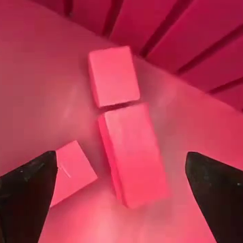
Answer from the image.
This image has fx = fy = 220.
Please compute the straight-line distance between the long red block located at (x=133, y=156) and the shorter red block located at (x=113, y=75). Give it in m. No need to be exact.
0.06 metres.
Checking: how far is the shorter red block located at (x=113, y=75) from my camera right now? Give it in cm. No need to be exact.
15 centimetres.
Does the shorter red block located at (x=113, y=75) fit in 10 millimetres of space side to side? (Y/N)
N.
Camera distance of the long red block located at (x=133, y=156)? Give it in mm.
148 millimetres.
